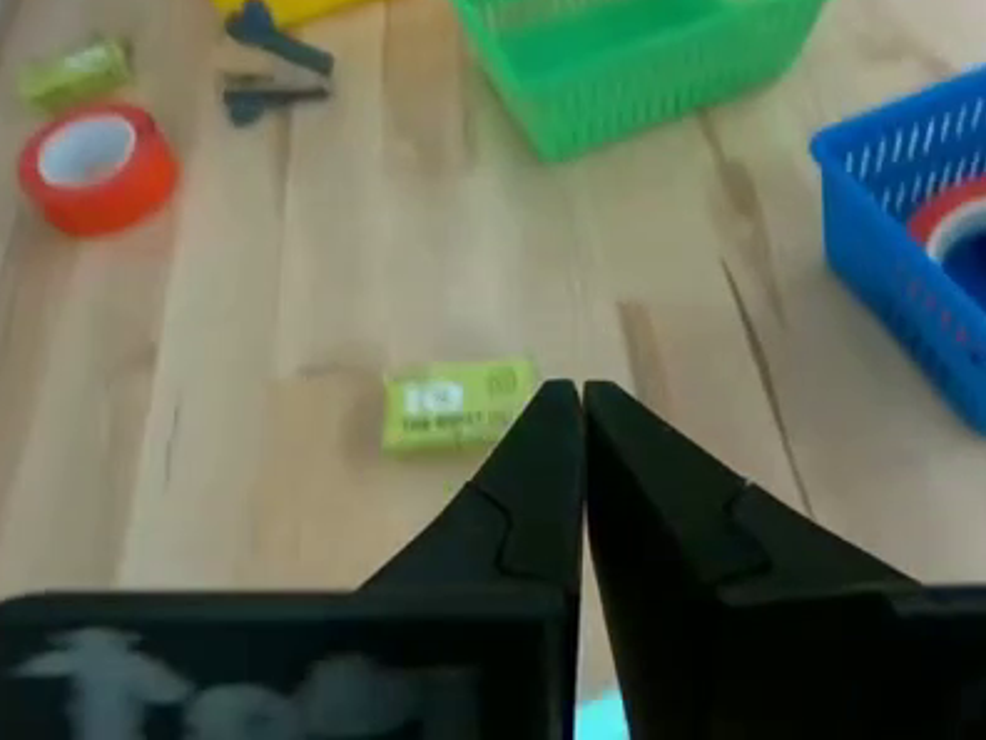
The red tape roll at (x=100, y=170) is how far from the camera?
Approximately 0.360 meters
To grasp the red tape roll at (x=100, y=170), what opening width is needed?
Approximately 0.057 meters
